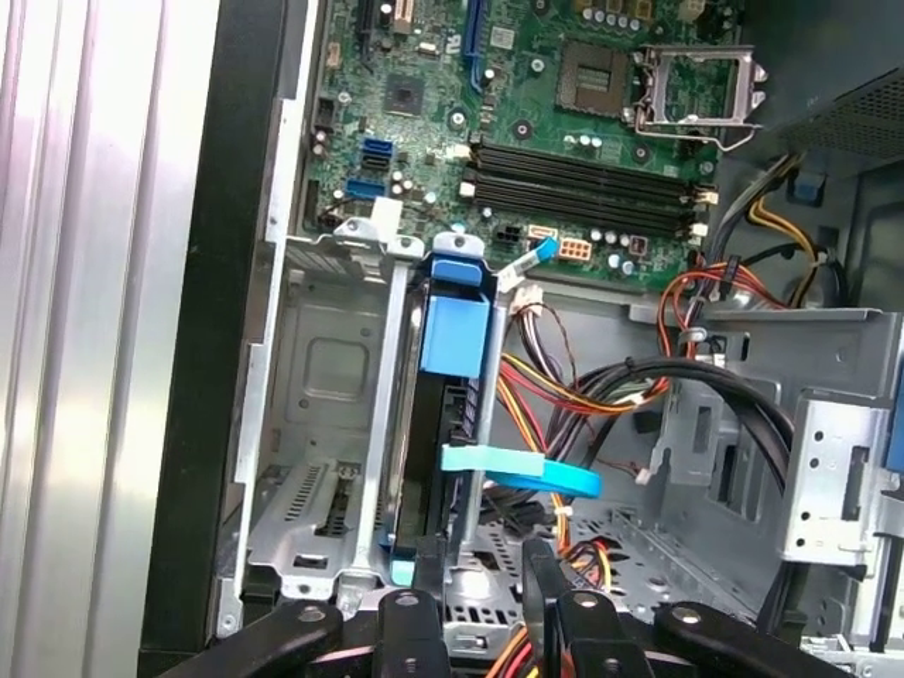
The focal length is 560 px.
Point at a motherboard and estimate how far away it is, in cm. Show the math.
Location: (485, 113)
Endpoints: (319, 91), (718, 150)
Span in the image = √((718 - 319)² + (150 - 91)²) = 403 px
Real span ≈ 24.6 cm
Depth = focal length · real span / span in the image = 560 · 24.6 / 403 = 34.2 cm
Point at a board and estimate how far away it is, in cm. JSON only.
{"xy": [403, 91], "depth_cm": 32.4}
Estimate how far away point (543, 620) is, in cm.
11.3
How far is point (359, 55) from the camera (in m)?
0.32
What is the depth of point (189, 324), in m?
0.17
